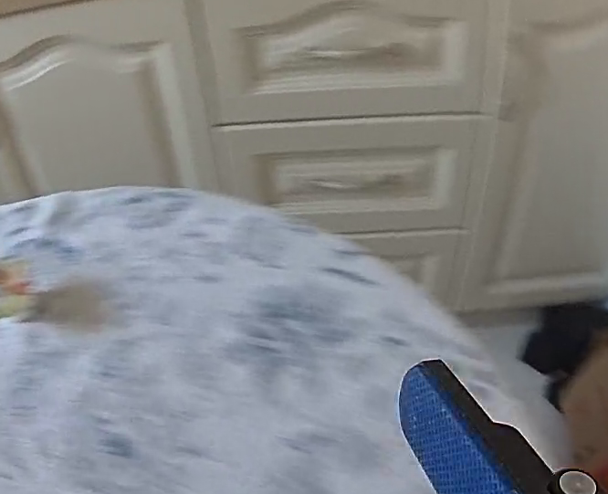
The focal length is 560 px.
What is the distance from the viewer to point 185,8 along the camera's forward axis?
66.7 centimetres

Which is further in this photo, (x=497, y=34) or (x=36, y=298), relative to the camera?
(x=497, y=34)

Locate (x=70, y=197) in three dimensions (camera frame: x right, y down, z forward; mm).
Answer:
(-181, -38, 414)

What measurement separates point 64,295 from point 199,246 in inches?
3.74

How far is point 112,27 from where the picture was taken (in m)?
0.679

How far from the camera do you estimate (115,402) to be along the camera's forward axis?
11.18 inches

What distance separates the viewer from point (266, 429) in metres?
0.274

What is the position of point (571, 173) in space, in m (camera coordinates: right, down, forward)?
(0.460, -0.110, 0.877)

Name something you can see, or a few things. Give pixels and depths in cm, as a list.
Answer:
- cardboard box (605, 389): 85.7 cm

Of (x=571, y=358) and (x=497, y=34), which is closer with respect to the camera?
(x=497, y=34)

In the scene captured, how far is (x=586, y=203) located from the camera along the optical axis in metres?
0.924

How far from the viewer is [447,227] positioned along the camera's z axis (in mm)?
950

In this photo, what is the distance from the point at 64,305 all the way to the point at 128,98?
1.643 ft

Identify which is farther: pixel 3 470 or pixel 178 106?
pixel 178 106

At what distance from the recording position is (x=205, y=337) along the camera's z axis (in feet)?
1.038

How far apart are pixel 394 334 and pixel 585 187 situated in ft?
2.460

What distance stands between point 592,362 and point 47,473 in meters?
0.931

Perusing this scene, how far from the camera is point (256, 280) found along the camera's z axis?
1.136ft
